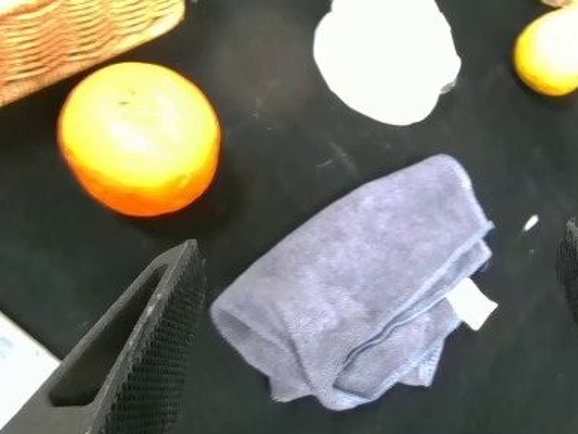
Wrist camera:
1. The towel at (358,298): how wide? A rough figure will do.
It measures about 12 centimeters.
